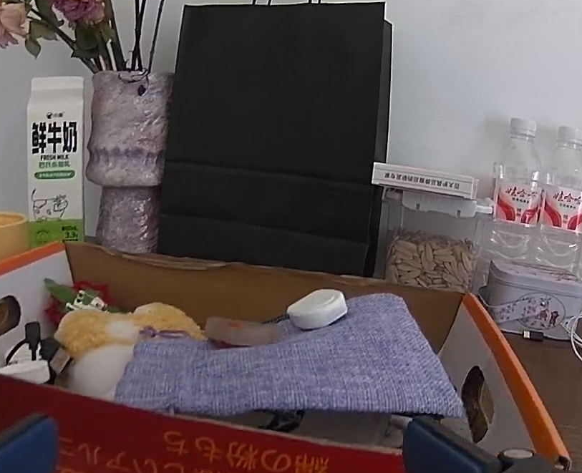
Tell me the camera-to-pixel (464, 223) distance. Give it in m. About 0.540 m.
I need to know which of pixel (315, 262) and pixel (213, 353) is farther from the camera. It would be pixel (315, 262).
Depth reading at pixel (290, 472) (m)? Maybe 0.170 m.
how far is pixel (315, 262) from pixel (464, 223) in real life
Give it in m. That's roughly 0.170 m.
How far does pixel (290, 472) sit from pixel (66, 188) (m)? Straight line: 0.553 m.
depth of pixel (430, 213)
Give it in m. It's roughly 0.545 m from the lens.
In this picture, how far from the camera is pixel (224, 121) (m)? Looks like 0.608 m.
